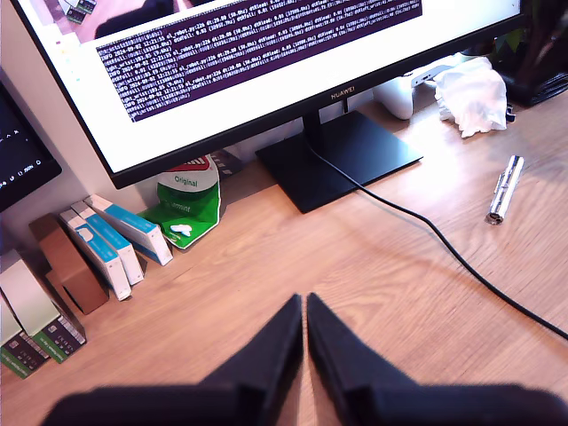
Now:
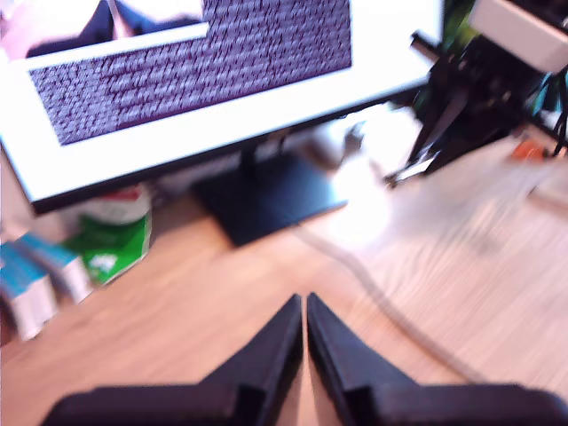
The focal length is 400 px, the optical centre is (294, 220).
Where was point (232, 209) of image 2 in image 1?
[298, 174]
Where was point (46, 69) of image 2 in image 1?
[114, 46]
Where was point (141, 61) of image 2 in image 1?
[204, 31]
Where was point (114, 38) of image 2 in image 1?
[176, 10]
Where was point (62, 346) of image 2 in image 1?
[151, 307]
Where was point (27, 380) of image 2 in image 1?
[123, 337]
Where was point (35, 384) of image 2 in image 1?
[129, 341]
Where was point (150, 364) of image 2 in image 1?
[229, 323]
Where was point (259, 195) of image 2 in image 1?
[325, 158]
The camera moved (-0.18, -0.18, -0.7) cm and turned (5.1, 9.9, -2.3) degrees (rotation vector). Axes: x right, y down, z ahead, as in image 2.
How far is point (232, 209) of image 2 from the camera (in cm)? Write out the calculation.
Match in image 1: (298, 174)
Lens distortion: small
Corrected for the turn = (298, 174) rotated by (-5.1, -9.9, 2.3) degrees = (230, 208)
Shift in x = 230 - 232 = -2 px, too small to triangulate
Depth ≈ 61.7 cm
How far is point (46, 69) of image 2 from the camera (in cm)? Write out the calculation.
Match in image 1: (114, 46)
Lens distortion: small
Corrected for the turn = (114, 46) rotated by (-5.1, -9.9, 2.3) degrees = (39, 64)
Shift in x = 39 - 46 = -7 px, too small to triangulate
Depth ≈ 35.8 cm
